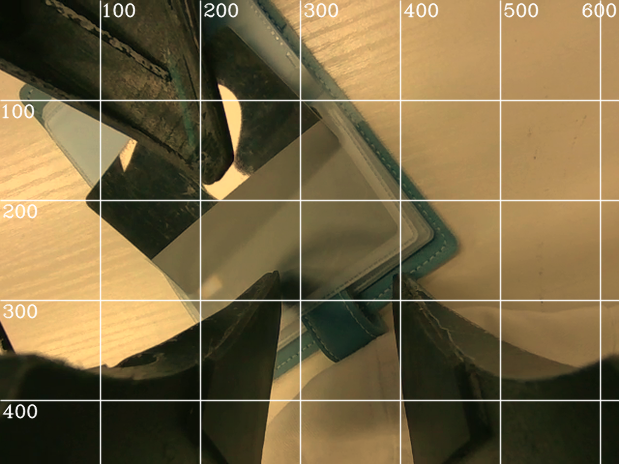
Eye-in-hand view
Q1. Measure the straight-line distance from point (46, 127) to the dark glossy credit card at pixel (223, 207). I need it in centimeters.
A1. 9cm

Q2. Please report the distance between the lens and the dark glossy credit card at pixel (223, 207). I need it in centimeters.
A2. 16cm

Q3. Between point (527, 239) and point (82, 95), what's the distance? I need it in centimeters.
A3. 15cm

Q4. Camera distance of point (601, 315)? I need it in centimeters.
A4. 14cm

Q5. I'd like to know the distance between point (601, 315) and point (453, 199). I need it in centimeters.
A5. 7cm

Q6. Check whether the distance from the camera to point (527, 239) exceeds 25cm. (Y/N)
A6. N

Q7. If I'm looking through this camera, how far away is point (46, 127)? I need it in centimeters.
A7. 18cm

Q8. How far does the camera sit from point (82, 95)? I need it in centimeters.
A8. 13cm

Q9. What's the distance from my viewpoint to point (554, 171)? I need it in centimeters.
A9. 14cm

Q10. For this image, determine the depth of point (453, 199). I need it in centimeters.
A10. 15cm

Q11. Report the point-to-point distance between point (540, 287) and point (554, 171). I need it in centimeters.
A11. 4cm

